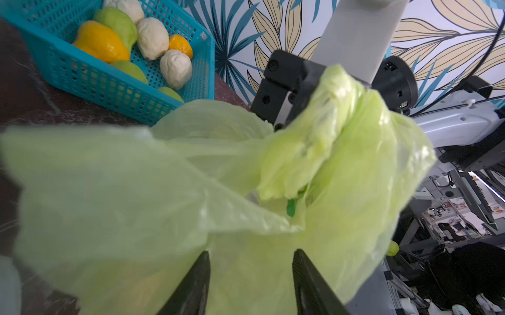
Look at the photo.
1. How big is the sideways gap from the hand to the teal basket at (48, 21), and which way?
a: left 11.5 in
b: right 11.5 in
a
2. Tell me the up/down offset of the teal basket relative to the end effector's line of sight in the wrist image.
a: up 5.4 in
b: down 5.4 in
a
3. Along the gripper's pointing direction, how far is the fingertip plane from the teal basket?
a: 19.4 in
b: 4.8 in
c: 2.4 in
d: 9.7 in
d
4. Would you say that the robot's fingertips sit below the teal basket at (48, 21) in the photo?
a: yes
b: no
a
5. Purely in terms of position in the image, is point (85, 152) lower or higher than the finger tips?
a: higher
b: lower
a
